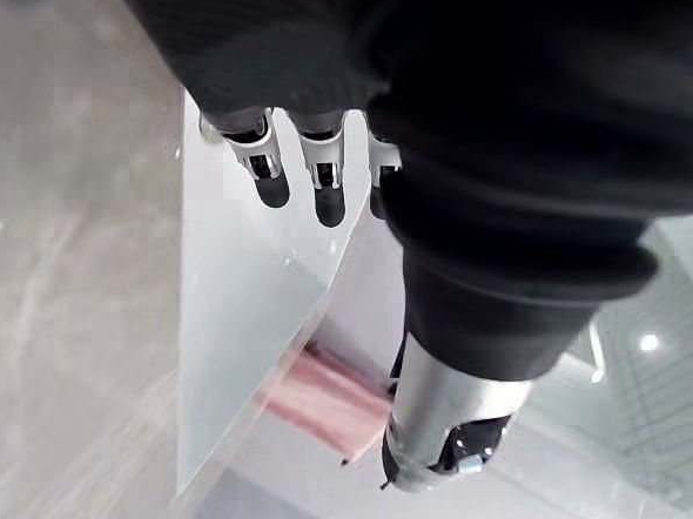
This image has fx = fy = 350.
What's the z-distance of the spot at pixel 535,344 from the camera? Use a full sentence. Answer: The camera sees the spot at pixel 535,344 at a depth of 0.066 m.
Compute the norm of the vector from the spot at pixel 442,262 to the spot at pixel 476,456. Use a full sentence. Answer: The distance separating the spot at pixel 442,262 and the spot at pixel 476,456 is roughly 0.085 m.
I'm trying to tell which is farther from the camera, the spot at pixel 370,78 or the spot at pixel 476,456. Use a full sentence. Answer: Of the two, the spot at pixel 370,78 and the spot at pixel 476,456, the farther is the spot at pixel 476,456.
